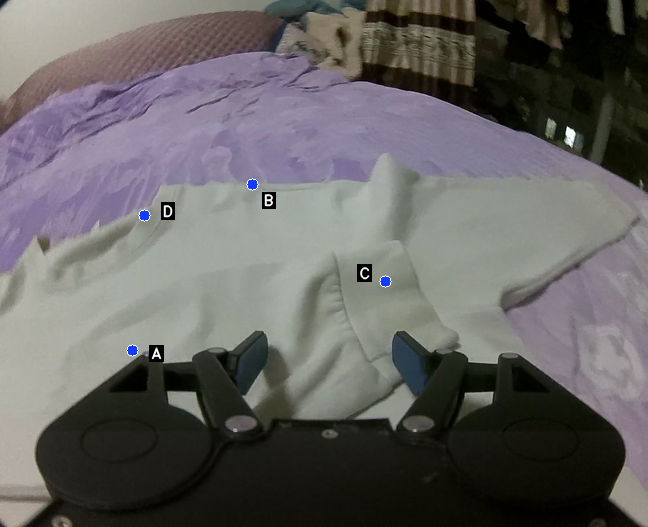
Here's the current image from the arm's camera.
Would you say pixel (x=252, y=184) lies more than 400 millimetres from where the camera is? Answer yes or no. no
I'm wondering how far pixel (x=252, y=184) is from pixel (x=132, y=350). 211 millimetres
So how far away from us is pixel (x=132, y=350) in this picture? 142 millimetres
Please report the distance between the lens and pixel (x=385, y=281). 188 millimetres
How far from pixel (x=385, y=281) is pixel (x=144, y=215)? 222 millimetres
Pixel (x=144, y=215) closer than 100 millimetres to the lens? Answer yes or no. no
